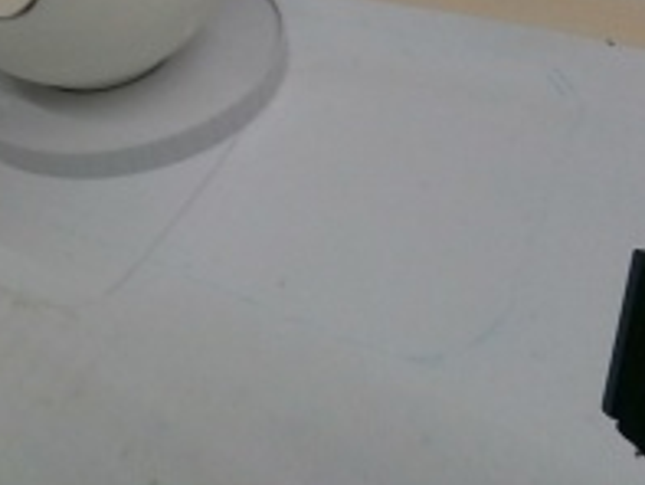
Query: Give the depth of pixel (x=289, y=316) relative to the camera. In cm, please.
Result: 25.6
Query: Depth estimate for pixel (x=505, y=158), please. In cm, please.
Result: 30.7
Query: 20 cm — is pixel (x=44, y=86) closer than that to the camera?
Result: no
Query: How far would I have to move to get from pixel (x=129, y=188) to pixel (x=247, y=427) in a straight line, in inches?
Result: 4.9
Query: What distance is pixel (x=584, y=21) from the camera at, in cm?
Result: 38.8
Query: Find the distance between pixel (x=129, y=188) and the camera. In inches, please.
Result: 11.8
